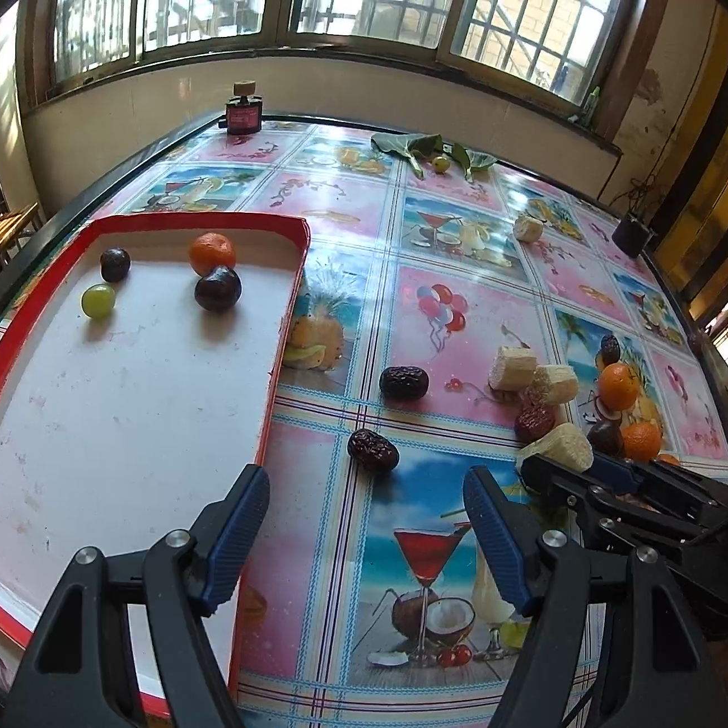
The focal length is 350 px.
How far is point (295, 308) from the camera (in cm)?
21.8
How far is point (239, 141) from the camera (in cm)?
38.4
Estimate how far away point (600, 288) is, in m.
0.316
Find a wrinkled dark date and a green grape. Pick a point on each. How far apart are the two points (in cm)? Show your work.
Wrinkled dark date: pixel (368, 448), depth ≈ 15.7 cm
Green grape: pixel (97, 302), depth ≈ 16.9 cm
Difference across the image ≈ 19.3 cm
Depth difference = 16.9 - 15.7 = 1.2 cm
Total distance = √(difference across the image² + depth difference²) = √(19.3² + 1.2²) = 19.3 cm
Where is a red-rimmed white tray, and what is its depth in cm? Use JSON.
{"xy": [97, 433], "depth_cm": 14.4}
